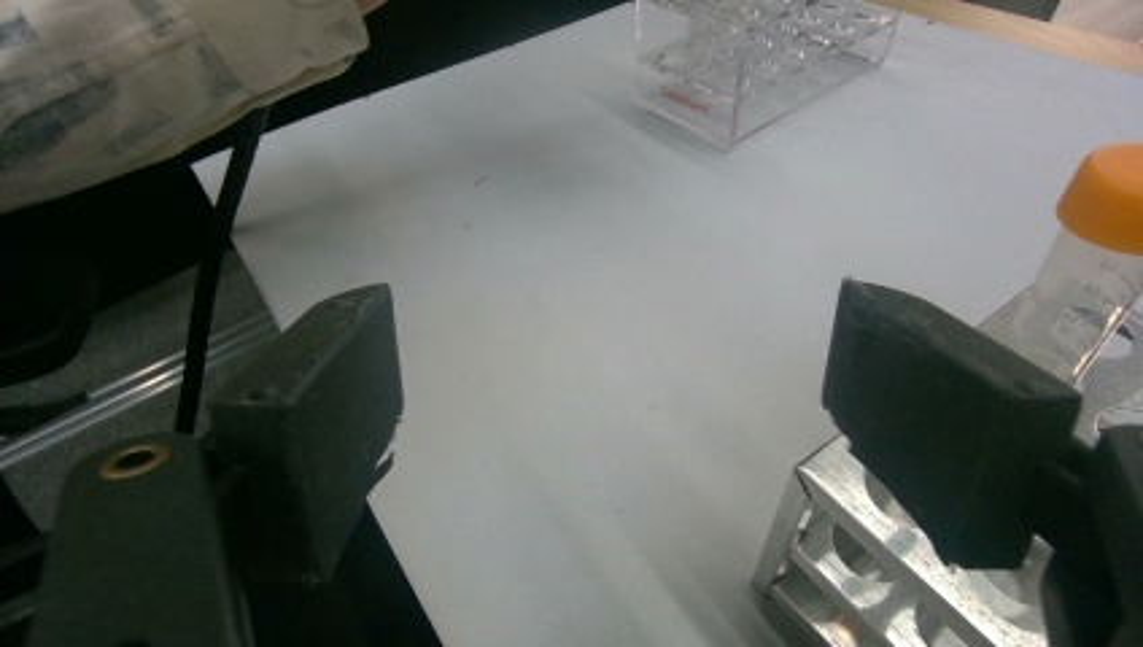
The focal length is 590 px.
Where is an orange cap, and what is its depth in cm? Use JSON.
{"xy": [1101, 203], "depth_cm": 10.2}
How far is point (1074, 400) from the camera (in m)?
0.066
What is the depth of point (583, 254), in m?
0.291
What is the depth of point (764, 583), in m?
0.173
